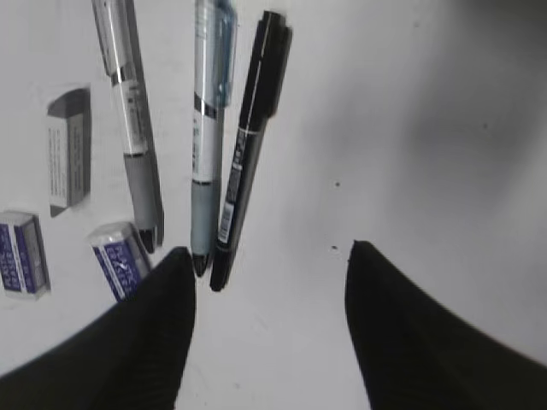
What depth does the camera see the upturned eraser at (71, 149) at? [cm]
Answer:
The upturned eraser at (71, 149) has a depth from the camera of 19.4 centimeters.
How long would a straight line from the black pen at (252, 137) to the surface at (15, 263) be? [cm]
Answer:
The distance from the black pen at (252, 137) to the surface at (15, 263) is 14.9 centimeters.
I want to know how far the surface at (476, 193) is from the camera. [cm]
Answer:
The distance from the camera to the surface at (476, 193) is 18.9 centimeters.
What's the additional depth of the surface at (261, 322) compared with the surface at (460, 236)? [cm]
Answer:
The offset in depth of the surface at (261, 322) relative to the surface at (460, 236) is 3.5 centimeters.
For this image, determine the depth of the white-and-grey pen at (132, 120). [cm]
Answer:
The white-and-grey pen at (132, 120) is at a depth of 18.9 centimeters.
The surface at (376, 380) closer than the black pen at (252, 137)? Write 1 for yes and 0 for no.
Answer:
1
i need the depth for the surface at (15, 263)
[cm]
Answer:
The camera sees the surface at (15, 263) at a depth of 22.6 centimeters.
